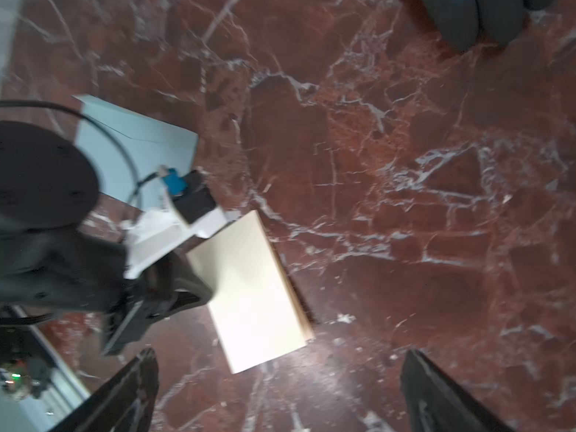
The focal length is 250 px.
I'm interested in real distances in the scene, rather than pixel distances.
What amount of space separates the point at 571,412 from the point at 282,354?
233mm

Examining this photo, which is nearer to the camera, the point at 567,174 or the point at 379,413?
the point at 567,174

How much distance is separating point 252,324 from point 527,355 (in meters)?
0.243

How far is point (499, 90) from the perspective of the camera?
0.211m

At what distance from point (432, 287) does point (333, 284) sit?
0.087 metres

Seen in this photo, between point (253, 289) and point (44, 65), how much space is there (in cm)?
49.7

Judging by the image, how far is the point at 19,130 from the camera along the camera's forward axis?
126 mm

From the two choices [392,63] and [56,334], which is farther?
[56,334]

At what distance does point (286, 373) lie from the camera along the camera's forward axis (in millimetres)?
267

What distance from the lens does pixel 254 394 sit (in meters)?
0.279

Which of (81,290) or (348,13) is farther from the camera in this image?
(348,13)

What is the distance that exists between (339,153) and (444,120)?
0.302 ft

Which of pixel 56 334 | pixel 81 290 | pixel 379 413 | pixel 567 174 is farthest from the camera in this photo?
pixel 56 334

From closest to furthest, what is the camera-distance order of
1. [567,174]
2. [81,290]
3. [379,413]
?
1. [81,290]
2. [567,174]
3. [379,413]

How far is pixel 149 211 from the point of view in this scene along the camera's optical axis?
209 mm

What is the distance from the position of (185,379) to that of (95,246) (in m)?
0.209

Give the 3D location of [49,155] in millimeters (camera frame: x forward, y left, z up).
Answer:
(133, 133, 31)

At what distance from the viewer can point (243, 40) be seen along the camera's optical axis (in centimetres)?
28.3

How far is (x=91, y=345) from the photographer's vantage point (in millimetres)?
362

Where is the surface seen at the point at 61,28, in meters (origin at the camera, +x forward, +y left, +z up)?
(0.386, 0.365, 0.281)

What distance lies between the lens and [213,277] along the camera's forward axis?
295mm

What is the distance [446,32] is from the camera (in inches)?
8.31

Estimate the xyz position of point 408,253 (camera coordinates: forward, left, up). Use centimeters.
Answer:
(23.1, -10.9, -3.2)
